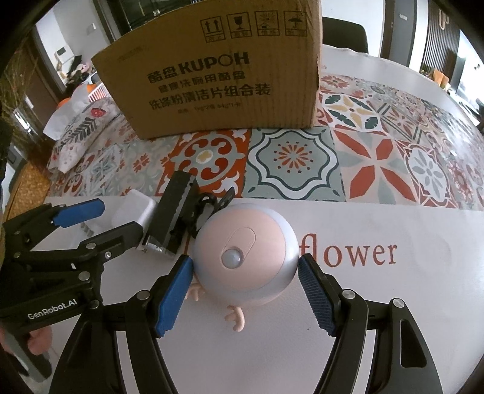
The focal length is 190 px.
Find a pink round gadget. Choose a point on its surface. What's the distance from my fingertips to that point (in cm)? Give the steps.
Where the fingertips would meet: at (246, 260), depth ≈ 12.9 cm
Pink round gadget: at (246, 249), depth ≈ 10.5 cm
Forward = object depth - fingertip depth = 10.5 - 12.9 = -2.4 cm
Right of the fingertips ≈ 0.0 cm
Down from the fingertips ≈ -1.3 cm
Total distance = sqrt(forward^2 + right^2 + down^2) = sqrt((-2.4)^2 + 0.0^2 + (-1.3)^2) = 2.7 cm
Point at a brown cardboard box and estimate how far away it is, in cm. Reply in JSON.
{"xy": [210, 65], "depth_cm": 12.5}
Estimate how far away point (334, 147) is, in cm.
17.1
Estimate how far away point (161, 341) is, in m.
0.11
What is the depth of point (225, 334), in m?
0.11
